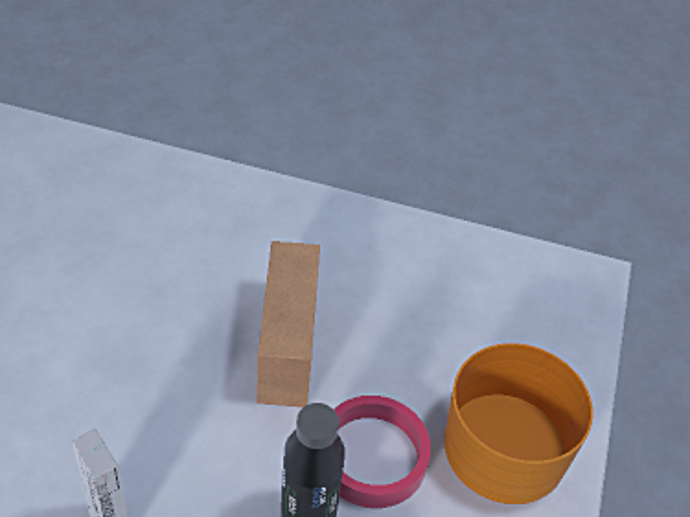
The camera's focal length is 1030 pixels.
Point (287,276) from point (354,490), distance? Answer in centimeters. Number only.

19.1

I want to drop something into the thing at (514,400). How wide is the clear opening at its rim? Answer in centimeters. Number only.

10.8

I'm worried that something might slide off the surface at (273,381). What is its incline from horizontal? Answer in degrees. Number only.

90

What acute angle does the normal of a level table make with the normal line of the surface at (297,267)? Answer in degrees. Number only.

0

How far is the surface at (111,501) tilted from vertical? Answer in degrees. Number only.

0

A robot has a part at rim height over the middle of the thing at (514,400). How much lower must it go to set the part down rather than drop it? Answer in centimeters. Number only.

7.1

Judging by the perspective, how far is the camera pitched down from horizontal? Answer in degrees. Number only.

50

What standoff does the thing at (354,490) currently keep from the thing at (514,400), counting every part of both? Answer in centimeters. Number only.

1.5

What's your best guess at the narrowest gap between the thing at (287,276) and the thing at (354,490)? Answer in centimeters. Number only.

2.5

